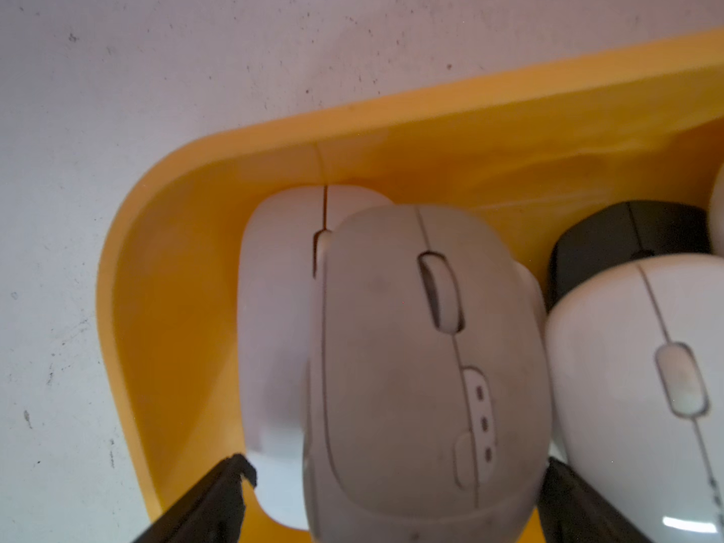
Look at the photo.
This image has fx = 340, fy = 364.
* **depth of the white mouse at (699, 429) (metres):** 0.080
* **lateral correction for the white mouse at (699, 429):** right
